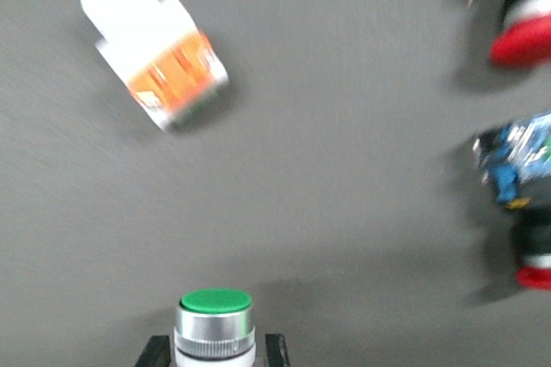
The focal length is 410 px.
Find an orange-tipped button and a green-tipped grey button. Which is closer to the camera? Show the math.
Orange-tipped button: at (161, 58), depth ≈ 16.0 cm
Green-tipped grey button: at (215, 344), depth ≈ 13.2 cm
Comparison: 13.2 < 16.0
Answer: green-tipped grey button
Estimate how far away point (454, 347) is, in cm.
20.5
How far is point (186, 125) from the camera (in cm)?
19.0
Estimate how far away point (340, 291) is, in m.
0.20
